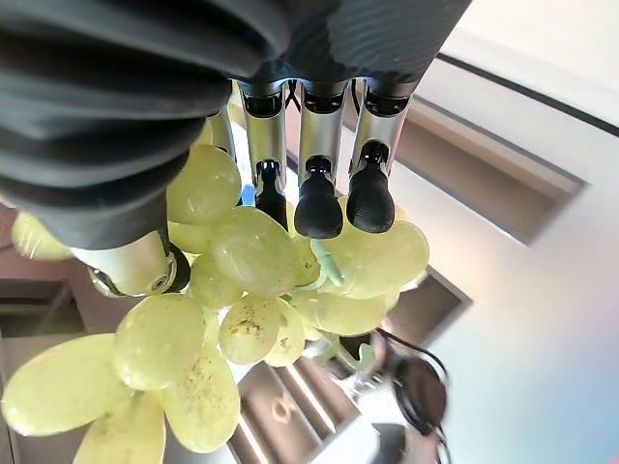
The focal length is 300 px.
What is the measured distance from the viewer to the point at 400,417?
12.87 inches

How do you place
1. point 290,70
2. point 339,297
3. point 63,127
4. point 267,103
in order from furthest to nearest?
point 339,297
point 267,103
point 290,70
point 63,127

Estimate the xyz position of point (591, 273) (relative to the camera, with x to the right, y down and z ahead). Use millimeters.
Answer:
(1011, 91, 1019)

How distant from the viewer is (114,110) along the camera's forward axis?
4.7cm

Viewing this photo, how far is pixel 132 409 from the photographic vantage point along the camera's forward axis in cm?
8.5

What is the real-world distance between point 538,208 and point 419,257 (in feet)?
4.317

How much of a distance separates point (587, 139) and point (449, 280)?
27.93 inches

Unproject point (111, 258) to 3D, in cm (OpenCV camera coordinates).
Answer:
(-4.3, 0.3, 7.3)

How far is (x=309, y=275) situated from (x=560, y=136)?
4.863 ft

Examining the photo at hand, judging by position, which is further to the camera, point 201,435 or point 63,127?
point 201,435

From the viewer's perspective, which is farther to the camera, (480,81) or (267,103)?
(480,81)

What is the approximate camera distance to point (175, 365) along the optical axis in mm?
84

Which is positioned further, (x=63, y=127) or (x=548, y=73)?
(x=548, y=73)

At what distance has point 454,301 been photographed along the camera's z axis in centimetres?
116.4

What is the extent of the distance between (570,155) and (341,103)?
57.07 inches

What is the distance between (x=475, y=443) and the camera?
1.024m

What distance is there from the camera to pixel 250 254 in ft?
0.317

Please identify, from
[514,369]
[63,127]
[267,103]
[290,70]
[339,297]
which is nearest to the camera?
[63,127]

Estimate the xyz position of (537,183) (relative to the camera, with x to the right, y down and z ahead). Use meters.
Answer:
(0.919, -0.237, 1.141)

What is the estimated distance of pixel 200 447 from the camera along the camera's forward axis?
9.7 cm

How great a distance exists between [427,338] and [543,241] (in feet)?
1.785

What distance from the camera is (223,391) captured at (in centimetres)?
10.0

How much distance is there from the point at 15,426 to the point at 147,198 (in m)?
0.087
